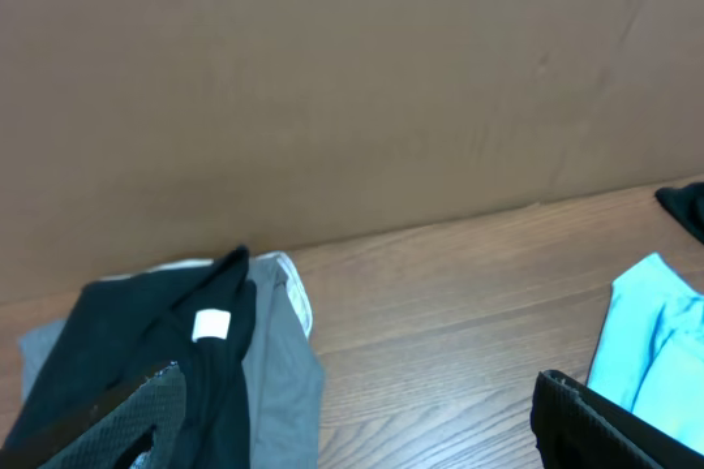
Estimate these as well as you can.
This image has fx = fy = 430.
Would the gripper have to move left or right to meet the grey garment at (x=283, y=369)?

left

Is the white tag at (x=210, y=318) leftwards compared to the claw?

yep

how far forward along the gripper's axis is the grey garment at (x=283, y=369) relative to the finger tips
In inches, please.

10.1

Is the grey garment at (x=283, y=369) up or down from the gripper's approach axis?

down

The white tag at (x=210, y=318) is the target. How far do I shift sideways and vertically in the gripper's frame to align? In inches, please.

left by 5.4 / down by 6.4

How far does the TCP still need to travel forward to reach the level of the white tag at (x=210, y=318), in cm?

23.8

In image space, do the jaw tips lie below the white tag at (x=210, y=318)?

yep

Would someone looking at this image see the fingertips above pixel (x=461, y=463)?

yep

